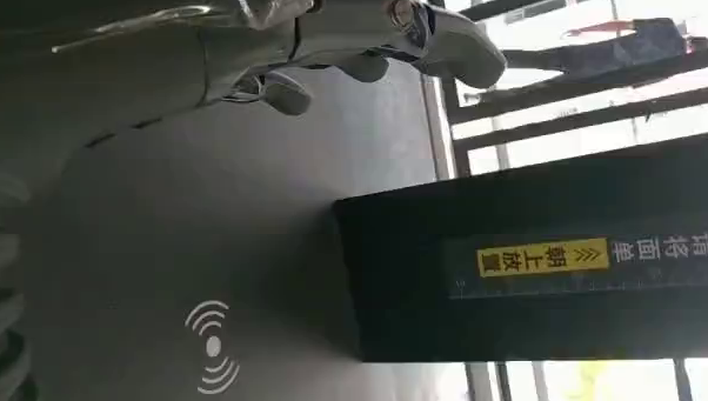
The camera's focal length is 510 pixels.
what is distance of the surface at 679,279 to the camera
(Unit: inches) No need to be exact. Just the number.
8

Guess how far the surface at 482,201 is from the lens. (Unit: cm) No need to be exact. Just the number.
27

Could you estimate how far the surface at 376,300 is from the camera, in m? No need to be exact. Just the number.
0.30

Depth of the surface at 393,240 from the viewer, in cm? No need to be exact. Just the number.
30

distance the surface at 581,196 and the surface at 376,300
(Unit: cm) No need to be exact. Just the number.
13

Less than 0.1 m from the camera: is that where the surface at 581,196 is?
No.

